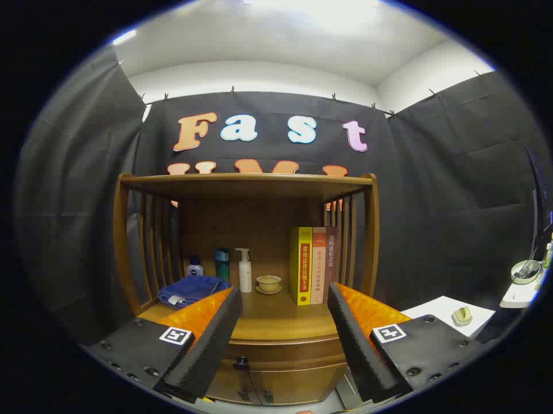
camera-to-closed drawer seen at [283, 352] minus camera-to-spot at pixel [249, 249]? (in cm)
-34.3 centimeters.

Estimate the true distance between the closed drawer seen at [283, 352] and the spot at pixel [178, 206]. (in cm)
68.0 centimeters.

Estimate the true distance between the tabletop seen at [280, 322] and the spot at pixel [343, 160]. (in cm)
134.9 centimeters.

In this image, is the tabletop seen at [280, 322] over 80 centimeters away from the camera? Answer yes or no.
No.

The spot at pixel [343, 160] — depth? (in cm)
138.6 centimeters.

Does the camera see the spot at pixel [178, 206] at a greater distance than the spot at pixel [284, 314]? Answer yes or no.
Yes.

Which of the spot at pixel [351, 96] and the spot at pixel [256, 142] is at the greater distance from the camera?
The spot at pixel [351, 96].

